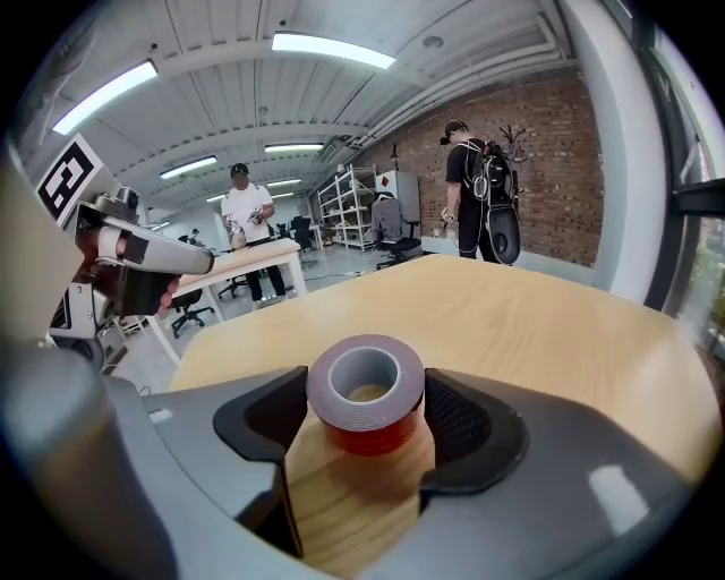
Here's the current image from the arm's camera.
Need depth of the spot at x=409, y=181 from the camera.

The distance between the lens and the spot at x=409, y=181 is 2.58 meters.

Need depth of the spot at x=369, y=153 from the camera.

The distance between the lens and the spot at x=369, y=153 is 3.50 meters.

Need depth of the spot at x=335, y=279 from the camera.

The distance between the lens and the spot at x=335, y=279 is 2.56 meters.

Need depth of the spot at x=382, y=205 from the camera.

The distance between the lens and the spot at x=382, y=205 is 2.22 meters.

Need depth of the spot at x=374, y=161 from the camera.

The distance between the lens and the spot at x=374, y=161 is 3.48 meters.

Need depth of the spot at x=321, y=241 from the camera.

The distance between the lens and the spot at x=321, y=241 is 4.95 meters.

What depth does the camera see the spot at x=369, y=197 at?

From the viewpoint of this photo, the spot at x=369, y=197 is 3.96 meters away.

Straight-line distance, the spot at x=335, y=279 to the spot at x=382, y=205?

The spot at x=382, y=205 lies at a distance from the spot at x=335, y=279 of about 1.26 meters.

